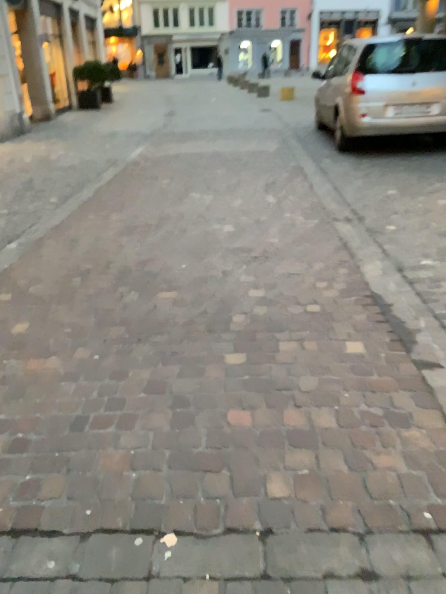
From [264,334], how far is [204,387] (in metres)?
0.56

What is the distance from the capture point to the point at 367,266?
135 inches

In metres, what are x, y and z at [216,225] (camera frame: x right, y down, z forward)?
(-0.05, -0.58, 4.34)

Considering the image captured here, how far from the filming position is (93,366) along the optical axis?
2.38 meters

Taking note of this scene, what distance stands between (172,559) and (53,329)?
1.67 metres

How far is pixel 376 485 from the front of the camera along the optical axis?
1633mm

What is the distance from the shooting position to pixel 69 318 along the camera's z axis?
2.89 meters

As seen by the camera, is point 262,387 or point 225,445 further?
point 262,387

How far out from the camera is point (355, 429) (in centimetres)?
189

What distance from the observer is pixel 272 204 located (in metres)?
4.80

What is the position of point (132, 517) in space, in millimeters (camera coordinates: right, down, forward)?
(-283, 717, 1557)

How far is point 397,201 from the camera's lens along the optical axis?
4.78 m

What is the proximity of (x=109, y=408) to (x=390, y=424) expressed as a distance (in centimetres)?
114

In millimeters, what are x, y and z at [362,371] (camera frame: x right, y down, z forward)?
(644, 371, 2264)

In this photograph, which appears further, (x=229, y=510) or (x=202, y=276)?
(x=202, y=276)

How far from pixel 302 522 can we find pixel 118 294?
1.98 metres

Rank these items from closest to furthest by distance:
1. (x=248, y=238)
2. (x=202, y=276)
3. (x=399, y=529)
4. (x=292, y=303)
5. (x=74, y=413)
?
(x=399, y=529)
(x=74, y=413)
(x=292, y=303)
(x=202, y=276)
(x=248, y=238)

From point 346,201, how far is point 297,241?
1.16 metres

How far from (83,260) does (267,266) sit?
1.43 meters

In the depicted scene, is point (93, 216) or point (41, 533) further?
point (93, 216)

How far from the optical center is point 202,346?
2.51 metres

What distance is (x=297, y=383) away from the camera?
2191 mm

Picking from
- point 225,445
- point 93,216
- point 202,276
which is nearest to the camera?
point 225,445
